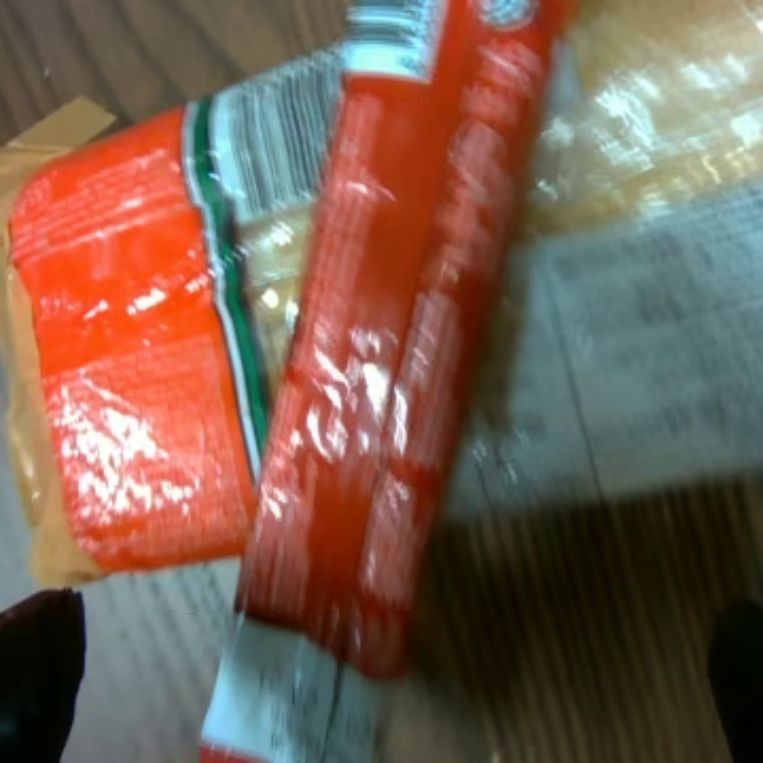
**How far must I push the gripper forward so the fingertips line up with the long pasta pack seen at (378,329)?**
1.7 centimeters

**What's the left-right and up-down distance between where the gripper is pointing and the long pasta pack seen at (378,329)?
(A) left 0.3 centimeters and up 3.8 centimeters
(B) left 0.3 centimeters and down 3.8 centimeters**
A

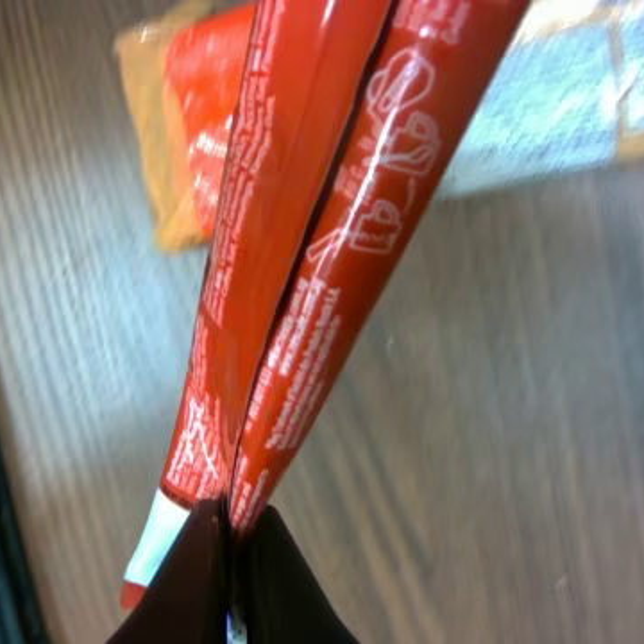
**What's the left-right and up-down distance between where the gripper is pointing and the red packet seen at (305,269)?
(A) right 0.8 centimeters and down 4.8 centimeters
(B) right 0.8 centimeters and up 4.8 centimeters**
B

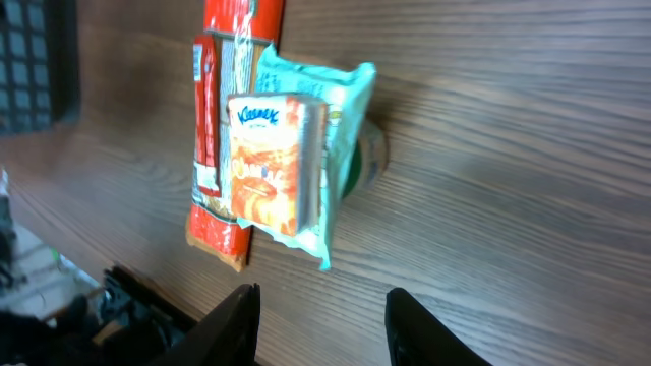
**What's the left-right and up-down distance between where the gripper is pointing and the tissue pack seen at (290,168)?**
Left 1.7 centimeters and up 0.7 centimeters

